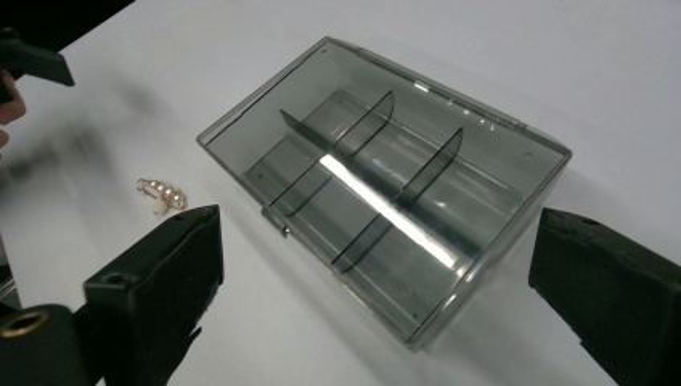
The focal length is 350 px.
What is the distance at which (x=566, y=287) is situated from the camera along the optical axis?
7.9 cm

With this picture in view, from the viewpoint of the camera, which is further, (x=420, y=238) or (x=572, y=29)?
(x=572, y=29)

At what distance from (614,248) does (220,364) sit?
0.684ft

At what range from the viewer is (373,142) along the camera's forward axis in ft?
0.85

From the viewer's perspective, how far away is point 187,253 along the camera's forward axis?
0.237ft

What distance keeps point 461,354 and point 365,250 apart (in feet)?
0.26

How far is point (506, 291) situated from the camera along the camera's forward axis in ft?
0.61

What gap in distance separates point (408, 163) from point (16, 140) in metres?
0.44

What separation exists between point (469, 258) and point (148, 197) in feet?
0.84

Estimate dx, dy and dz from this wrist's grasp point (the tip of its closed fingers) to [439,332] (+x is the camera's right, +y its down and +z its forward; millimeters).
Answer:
(44, 68, 73)

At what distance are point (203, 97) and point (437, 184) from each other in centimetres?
24.4

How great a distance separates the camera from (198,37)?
15.75 inches

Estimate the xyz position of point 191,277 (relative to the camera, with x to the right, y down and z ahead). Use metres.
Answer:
(-0.032, 0.018, 0.074)

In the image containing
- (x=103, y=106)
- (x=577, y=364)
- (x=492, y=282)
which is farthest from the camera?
(x=103, y=106)

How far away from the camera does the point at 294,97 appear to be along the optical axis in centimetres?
30.2

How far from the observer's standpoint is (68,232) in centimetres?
29.8

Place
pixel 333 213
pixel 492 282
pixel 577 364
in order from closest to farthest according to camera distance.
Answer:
pixel 577 364 < pixel 492 282 < pixel 333 213

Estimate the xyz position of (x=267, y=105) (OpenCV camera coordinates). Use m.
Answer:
(-0.064, -0.077, 0.306)

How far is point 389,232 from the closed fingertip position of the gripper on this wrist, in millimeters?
112

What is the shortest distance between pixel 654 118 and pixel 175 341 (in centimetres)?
27.9

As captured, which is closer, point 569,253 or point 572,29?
point 569,253

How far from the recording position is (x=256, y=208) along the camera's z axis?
0.26 metres

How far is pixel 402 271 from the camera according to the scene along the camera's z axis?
0.21 m

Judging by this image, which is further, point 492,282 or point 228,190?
point 228,190

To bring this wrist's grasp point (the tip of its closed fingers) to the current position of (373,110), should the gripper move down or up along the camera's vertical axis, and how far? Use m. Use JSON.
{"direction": "up", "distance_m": 0.069}

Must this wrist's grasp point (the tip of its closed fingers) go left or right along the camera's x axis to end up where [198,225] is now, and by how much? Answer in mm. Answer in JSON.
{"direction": "left", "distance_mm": 40}

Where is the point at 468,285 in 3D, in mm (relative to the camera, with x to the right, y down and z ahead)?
(71, 51, 193)
